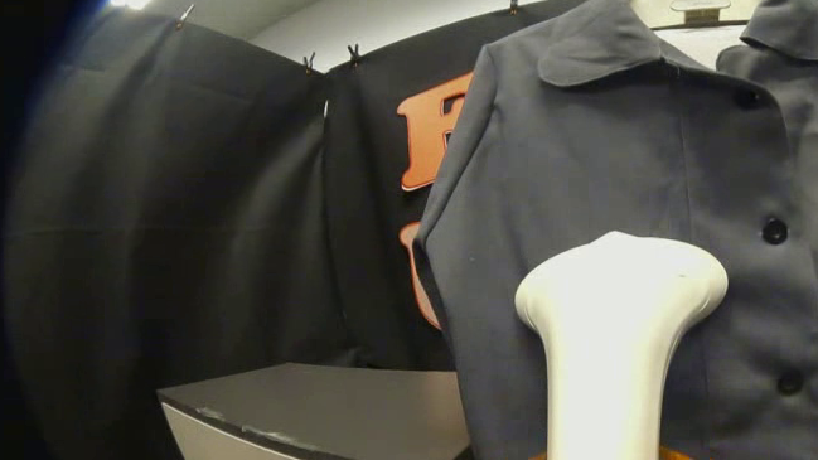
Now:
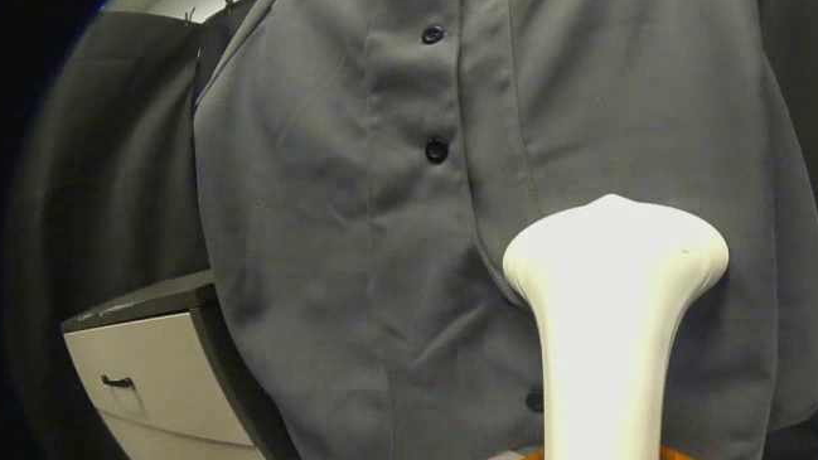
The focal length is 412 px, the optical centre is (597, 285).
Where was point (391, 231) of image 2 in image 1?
[739, 446]
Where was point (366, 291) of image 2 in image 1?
out of view
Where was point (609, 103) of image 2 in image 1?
out of view
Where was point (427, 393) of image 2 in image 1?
out of view
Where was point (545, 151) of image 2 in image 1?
out of view
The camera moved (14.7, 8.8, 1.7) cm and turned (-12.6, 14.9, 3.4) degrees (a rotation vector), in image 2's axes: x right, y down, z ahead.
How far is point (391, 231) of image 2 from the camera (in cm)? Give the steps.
Same point in image 1: (739, 446)
Lens distortion: too large to triangulate
Depth ≈ 22.1 cm
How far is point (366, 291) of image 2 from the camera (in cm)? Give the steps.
Same point in image 1: out of view, so can't triangulate
Depth ≈ 22.4 cm
